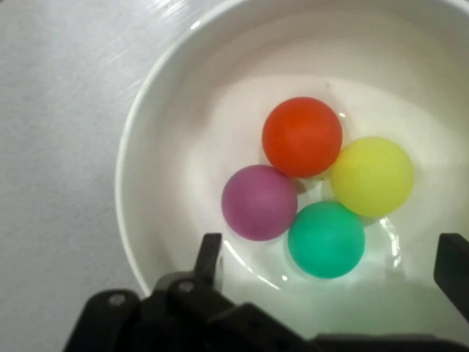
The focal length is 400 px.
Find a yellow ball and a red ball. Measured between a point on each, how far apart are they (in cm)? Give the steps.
Yellow ball: pixel (373, 177), depth ≈ 18.4 cm
Red ball: pixel (302, 137), depth ≈ 18.4 cm
Gap across the image ≈ 3.7 cm
Depth gap = 18.4 - 18.4 = 0.0 cm
Distance = sqrt(gap across the image^2 + depth gap^2) = sqrt(3.7^2 + 0.0^2) = 3.7 cm
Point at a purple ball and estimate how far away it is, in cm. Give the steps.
Location: (259, 202)
Edge pixels: (224, 185), (292, 219)
Size in pixels = sqrt((292 - 224)^2 + (219 - 185)^2) = 76 px
True size ≈ 3.8 cm
Depth = focal length * true size / size in pixels = 400 * 3.8 / 76 = 20.0 cm
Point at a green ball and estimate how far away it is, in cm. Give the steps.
Location: (326, 239)
Edge pixels: (292, 223), (361, 257)
Size in pixels = sqrt((361 - 292)^2 + (257 - 223)^2) = 77 px
True size ≈ 3.7 cm
Depth = focal length * true size / size in pixels = 400 * 3.7 / 77 = 19.2 cm
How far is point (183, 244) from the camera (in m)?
0.217
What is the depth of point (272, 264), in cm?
23.4
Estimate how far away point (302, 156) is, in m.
0.185
